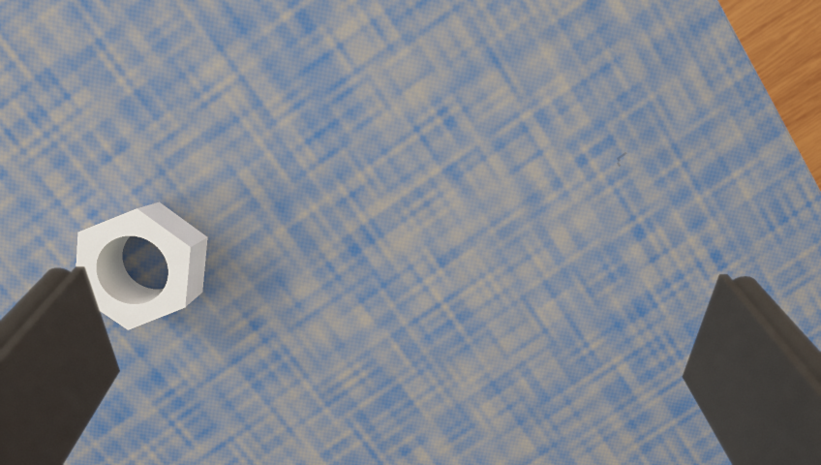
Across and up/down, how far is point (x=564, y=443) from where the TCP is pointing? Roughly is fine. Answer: right 6 centimetres, down 11 centimetres
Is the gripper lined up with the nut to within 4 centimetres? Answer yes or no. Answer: no
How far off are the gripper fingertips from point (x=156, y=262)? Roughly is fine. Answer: 12 centimetres
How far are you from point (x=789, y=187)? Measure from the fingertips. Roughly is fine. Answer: 16 centimetres
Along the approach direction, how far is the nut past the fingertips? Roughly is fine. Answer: 7 centimetres
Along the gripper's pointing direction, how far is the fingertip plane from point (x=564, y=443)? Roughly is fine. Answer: 6 centimetres
